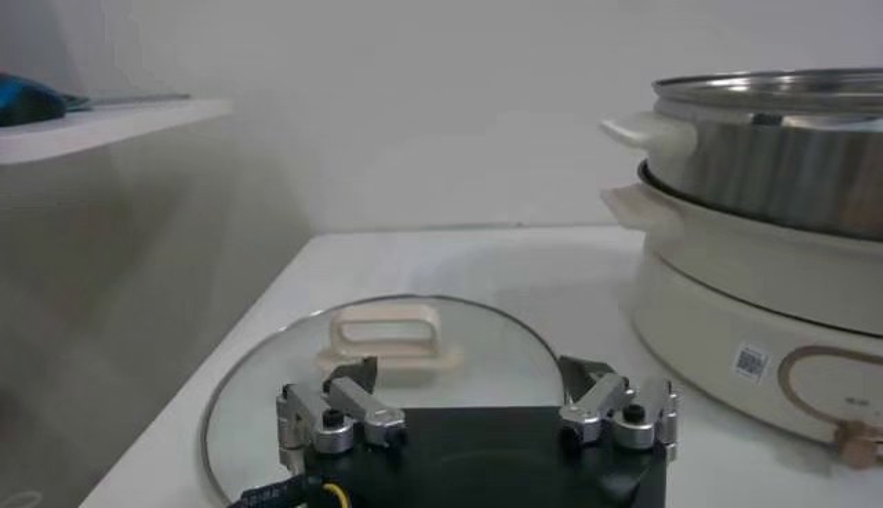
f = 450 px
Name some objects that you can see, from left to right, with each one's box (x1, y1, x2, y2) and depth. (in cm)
1. white wall shelf: [0, 99, 230, 166]; 31.7 cm
2. glass pot lid: [201, 295, 566, 500]; 35.0 cm
3. stainless steel steamer pot: [602, 69, 883, 242]; 24.1 cm
4. white electric cooker: [603, 182, 883, 468]; 27.8 cm
5. glass pot lid: [653, 68, 883, 115]; 41.8 cm

